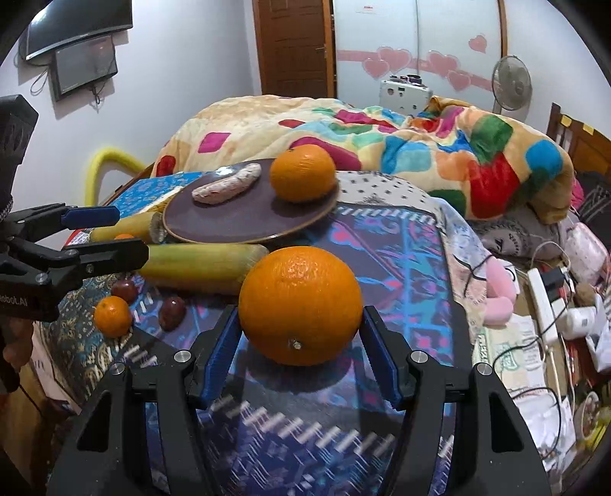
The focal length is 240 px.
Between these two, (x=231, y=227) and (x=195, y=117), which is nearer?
(x=231, y=227)

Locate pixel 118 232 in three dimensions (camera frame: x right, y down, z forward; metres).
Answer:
(-0.192, -0.021, 0.198)

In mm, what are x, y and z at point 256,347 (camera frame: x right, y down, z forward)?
(-20, 46, 107)

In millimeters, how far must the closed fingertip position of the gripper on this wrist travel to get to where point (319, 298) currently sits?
42

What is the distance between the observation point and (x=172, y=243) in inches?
8.59

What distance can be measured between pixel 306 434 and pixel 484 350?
12.87 inches

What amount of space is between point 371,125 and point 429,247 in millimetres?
545

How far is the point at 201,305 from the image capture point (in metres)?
0.158

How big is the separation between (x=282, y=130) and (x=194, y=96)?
1.512 metres

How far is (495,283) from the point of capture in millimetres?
317

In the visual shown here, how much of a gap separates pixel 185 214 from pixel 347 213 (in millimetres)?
174

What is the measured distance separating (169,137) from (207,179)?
1.501 metres

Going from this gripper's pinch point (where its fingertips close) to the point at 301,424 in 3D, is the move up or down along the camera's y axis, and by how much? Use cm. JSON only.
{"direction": "down", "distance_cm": 5.1}

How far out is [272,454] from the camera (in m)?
0.085

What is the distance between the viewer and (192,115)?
150.7 centimetres

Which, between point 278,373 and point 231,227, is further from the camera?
point 231,227

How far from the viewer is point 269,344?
0.323 feet

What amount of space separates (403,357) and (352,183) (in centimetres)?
23.4

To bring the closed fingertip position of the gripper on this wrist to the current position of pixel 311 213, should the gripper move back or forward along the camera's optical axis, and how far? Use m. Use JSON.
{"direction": "forward", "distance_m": 0.085}

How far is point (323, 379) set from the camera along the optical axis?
0.387 feet

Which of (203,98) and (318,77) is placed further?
(318,77)

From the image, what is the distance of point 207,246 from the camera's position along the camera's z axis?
152 mm

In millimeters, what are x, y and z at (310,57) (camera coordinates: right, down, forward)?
(121, -2043, 1833)

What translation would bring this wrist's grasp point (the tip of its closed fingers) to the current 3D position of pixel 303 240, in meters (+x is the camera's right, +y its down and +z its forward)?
(0.003, -0.047, 0.073)

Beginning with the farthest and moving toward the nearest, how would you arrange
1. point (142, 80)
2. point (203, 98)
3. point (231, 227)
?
point (203, 98), point (142, 80), point (231, 227)

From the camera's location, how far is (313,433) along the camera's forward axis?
3.69 inches

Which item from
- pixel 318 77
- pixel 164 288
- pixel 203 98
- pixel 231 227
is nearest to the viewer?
pixel 164 288
